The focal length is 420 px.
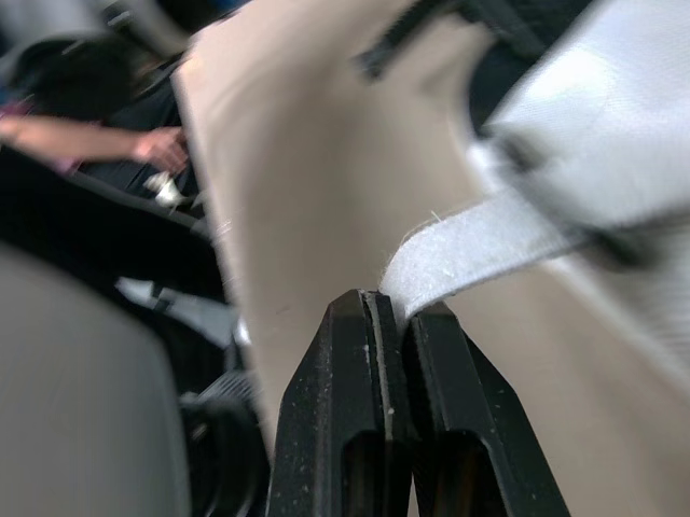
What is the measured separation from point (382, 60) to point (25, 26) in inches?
6.63

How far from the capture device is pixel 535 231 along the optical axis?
0.074 metres

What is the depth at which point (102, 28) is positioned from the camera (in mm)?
200

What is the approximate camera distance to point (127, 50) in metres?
0.210

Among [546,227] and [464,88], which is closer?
[546,227]

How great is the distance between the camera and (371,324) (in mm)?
70

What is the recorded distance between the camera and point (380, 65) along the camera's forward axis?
0.181 m

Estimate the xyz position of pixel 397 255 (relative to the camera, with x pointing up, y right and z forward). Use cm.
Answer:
(0.1, 1.0, 8.1)

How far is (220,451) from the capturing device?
10.29 inches

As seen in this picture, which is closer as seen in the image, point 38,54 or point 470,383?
point 470,383

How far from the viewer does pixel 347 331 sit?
6.8cm

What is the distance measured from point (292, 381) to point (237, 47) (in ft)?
0.973

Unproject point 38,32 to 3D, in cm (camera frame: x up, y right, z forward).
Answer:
(10.4, -14.2, 19.2)

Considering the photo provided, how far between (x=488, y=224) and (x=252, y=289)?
14.6 centimetres

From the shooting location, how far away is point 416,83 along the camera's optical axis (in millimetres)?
182

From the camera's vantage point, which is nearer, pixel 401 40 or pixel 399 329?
pixel 399 329

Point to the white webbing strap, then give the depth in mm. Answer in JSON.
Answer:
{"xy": [473, 242], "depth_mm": 75}

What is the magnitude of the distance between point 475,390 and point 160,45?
0.767 ft
